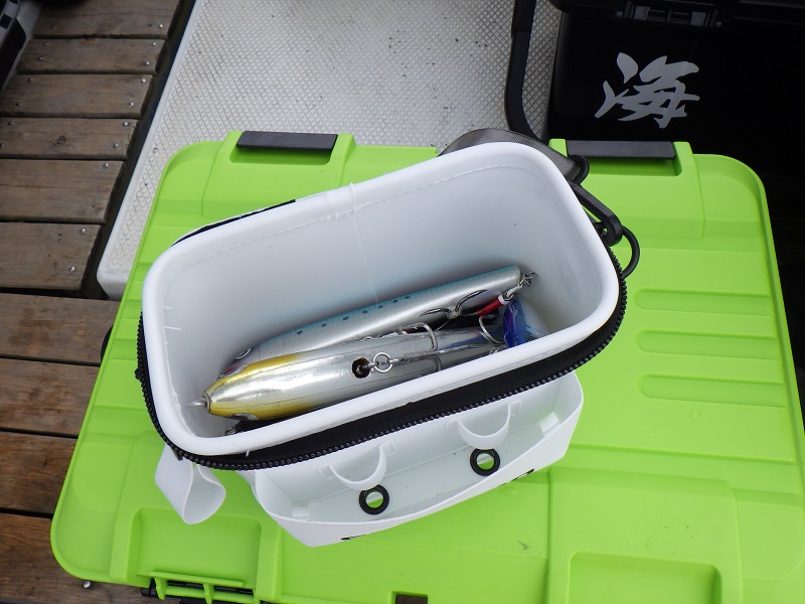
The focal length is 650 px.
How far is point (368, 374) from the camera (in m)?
0.358
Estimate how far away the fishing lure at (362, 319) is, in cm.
41.0
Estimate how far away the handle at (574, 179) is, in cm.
38.6
